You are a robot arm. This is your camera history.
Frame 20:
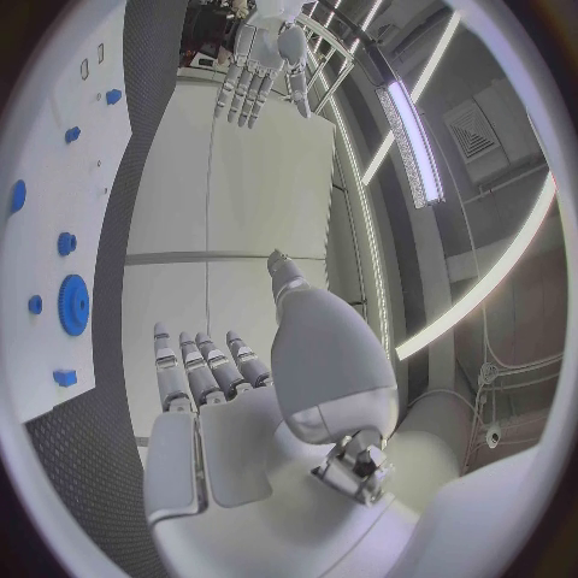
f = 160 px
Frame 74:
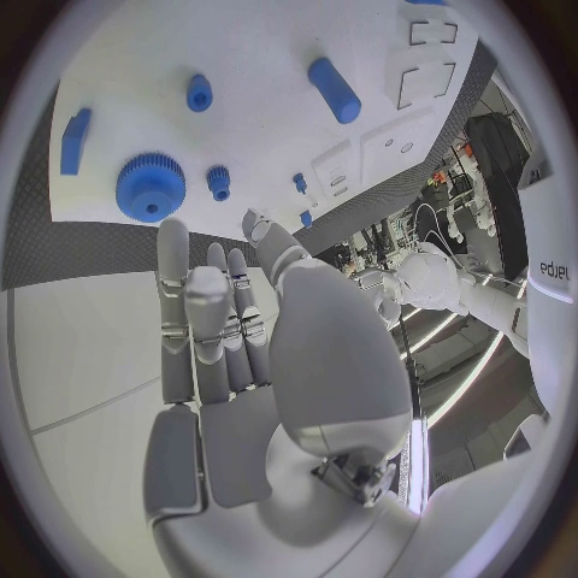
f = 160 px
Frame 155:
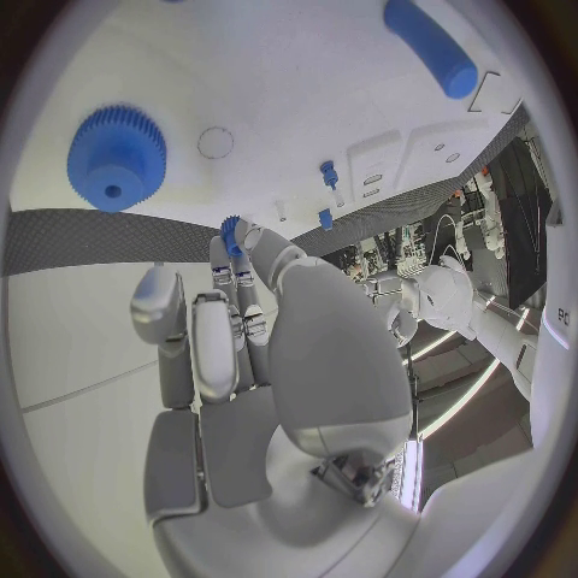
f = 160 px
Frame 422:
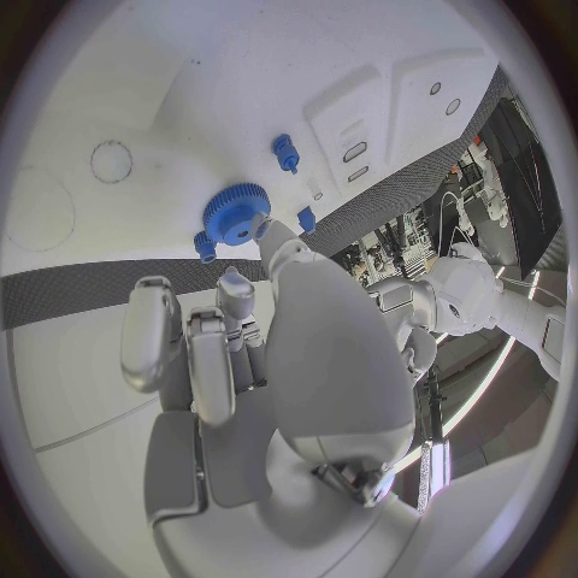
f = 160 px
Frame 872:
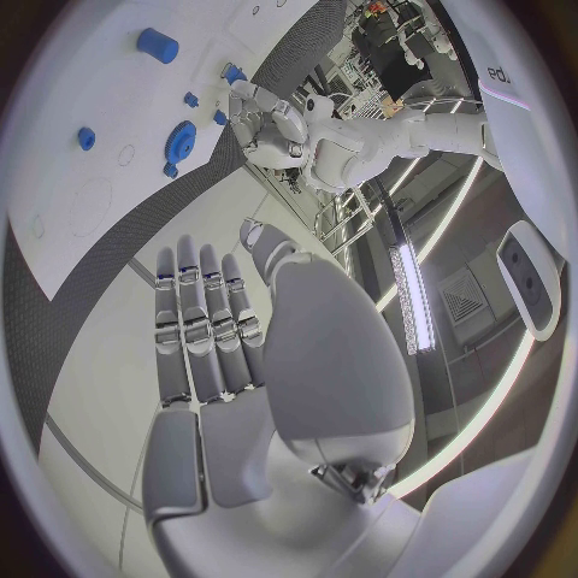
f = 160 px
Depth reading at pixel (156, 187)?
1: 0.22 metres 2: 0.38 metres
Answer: 1
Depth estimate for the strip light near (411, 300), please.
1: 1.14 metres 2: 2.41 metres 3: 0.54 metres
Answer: 3
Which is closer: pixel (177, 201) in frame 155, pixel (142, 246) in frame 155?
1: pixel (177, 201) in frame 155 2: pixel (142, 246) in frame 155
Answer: 1
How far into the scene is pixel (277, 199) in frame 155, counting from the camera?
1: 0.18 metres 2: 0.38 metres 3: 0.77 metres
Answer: 1
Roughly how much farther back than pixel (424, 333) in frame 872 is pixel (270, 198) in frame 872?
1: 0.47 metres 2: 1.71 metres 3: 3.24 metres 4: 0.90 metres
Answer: 4
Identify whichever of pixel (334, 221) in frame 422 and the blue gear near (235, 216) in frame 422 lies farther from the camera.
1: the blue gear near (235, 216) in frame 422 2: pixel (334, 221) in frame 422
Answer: 2
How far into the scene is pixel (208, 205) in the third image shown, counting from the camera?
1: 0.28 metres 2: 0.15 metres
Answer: 2
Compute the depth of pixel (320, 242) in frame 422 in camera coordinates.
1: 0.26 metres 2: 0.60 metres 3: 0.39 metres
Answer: 3
